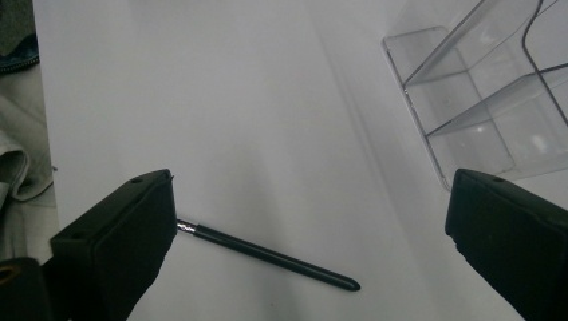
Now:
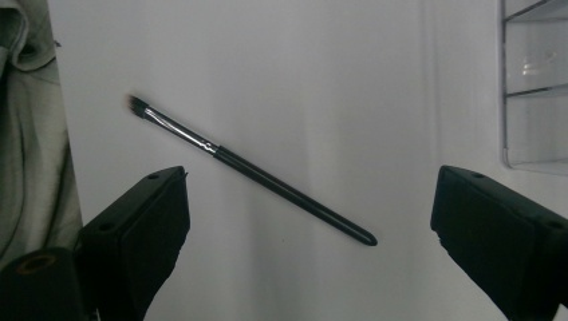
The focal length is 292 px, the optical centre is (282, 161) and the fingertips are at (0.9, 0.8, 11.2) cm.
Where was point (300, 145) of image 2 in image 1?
[270, 210]
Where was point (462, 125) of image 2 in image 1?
[401, 166]
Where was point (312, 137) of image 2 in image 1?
[279, 201]
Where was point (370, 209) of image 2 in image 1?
[345, 255]
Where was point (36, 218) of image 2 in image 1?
out of view
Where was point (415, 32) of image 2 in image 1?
[341, 105]
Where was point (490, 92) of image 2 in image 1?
[414, 137]
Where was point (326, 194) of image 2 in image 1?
[302, 250]
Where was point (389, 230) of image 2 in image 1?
[367, 273]
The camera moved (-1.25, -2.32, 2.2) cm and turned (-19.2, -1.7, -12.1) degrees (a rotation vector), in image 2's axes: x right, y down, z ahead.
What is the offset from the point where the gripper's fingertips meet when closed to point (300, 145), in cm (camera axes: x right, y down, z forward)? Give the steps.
Same point in image 1: (270, 210)
Lens distortion: small
With the camera's turn undone = (270, 210) rotated by (19.2, 1.7, 12.1) degrees = (279, 109)
Disparity in y = 109 − 145 = -36 px
Pixels from centre = 109 − 161 = -52 px
Depth = (focal length × move down − pixels from centre × move ahead) / disparity = (292 × (-2.32) − (-52) × 2.2) / (-36) = (-677.44 − (-114.4)) / (-36) = -563.04 / (-36) = 15.6 cm
Right of the camera = (x − centre x) × depth / focal length = (300 − 282) × 15.6 / 292 = 1.0 cm
Down from the camera = (y − centre y) × depth / focal length = (145 − 161) × 15.6 / 292 = -0.9 cm
Offset = (right, down, depth) − fingertips = (1.0, -0.9, 15.6) − (0.9, 0.8, 11.2) = (0.1, -1.7, 4.4) cm
If I closed now, would that point be between the fingertips? no
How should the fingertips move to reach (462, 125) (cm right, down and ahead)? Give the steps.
Same point in image 1: (401, 166)
Lens distortion: small
With the camera's turn undone = (401, 166) rotated by (19.2, 1.7, 12.1) degrees = (423, 93)
Disparity in x = 423 − 462 = -39 px
Pixels from centre = 423 − 282 = 141 px
Depth = (focal length × move right − pixels from centre × move ahead) / disparity = (292 × (-1.25) − 141 × 2.2) / (-39) = (-365 − 310.2) / (-39) = -675.2 / (-39) = 17.3 cm
Right of the camera ≈ 10.8 cm
Down from the camera ≈ -2.2 cm
Offset = (right, down, depth) − fingertips = (10.8, -2.2, 17.3) − (0.9, 0.8, 11.2) = (9.9, -3.0, 6.1) cm
If I closed now, would that point be between the fingertips? no
